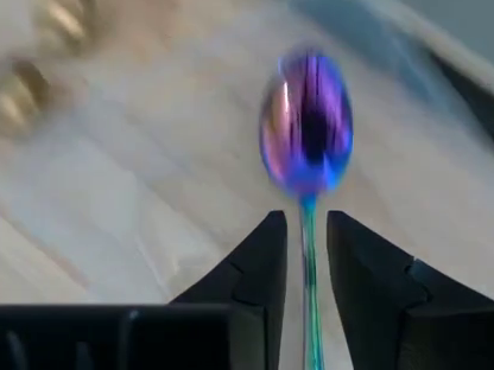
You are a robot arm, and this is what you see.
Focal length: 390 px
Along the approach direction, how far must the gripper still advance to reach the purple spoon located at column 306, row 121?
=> about 5.3 cm
